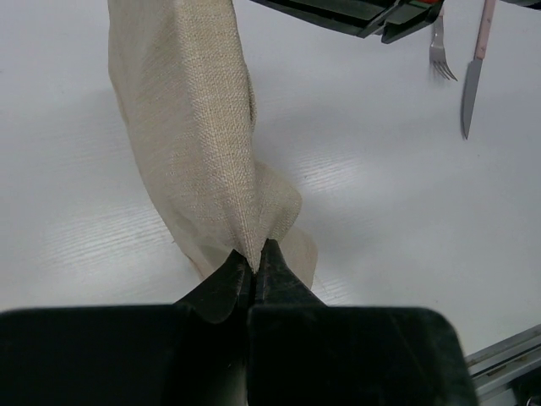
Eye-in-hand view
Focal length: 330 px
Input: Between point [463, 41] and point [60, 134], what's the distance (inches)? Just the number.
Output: 20.6
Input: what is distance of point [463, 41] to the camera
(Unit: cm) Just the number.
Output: 45.7
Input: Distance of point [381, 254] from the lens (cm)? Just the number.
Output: 40.0
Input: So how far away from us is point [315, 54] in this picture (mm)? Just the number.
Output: 409
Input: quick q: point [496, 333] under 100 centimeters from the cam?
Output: yep
